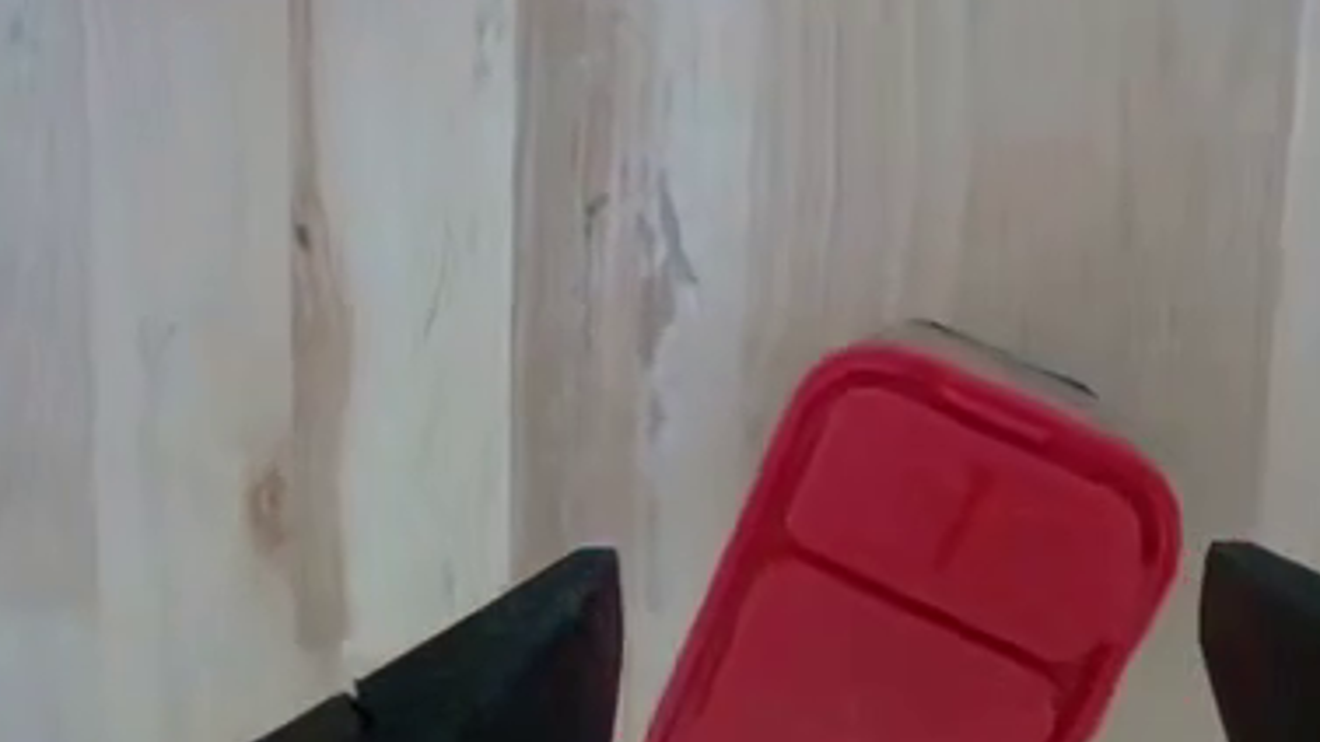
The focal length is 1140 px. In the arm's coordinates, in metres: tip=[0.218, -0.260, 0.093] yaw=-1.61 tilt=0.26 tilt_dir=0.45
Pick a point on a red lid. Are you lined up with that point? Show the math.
Red lid: pixel (915, 635)
Spot straight below the gripper: (911, 541)
Gap right in the picture ≈ 0.000 m
Gap up in the picture ≈ -0.011 m
Picture right, in the arm's axes = (cos(yaw), sin(yaw)) = (cos(-1.61), sin(-1.61)) = (-0.039, -0.999)
Picture up, in the arm's axes = (-sin(yaw), cos(yaw)) = (0.999, -0.039)
Move = gap right * picture right + gap up * picture up = 0.000 * (-0.039, -0.999) + (-0.011) * (0.999, -0.039) = (-0.011, 0.000) m
New position = tip + move = (0.218, -0.260) + (-0.011, 0.000) = (0.207, -0.260) m
Length of the move = sqrt((-0.011)^2 + 0.000^2) = 0.011 m
Lined up (within 0.02 m)? 0.011 < 0.02, so yes
